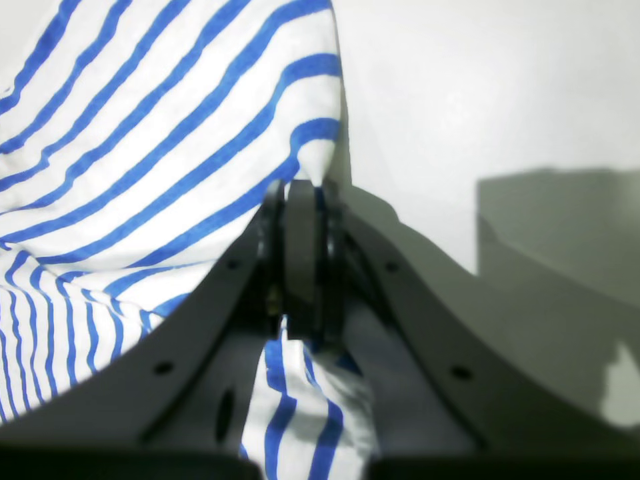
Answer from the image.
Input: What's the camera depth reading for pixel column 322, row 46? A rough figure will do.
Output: 0.13m.
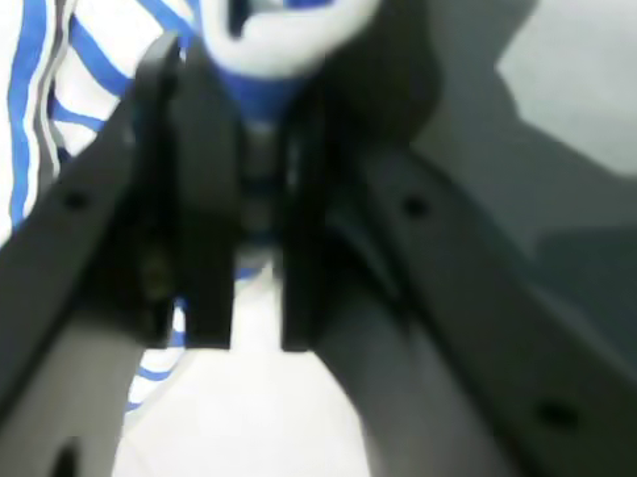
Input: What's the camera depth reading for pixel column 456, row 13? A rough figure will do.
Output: 0.11m.
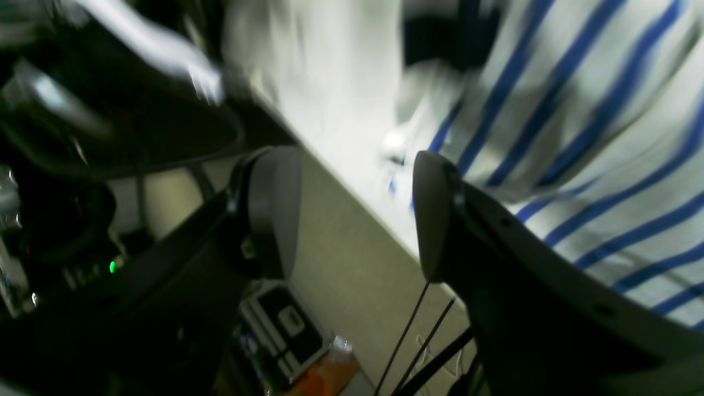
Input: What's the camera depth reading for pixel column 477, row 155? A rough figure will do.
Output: 0.22m.
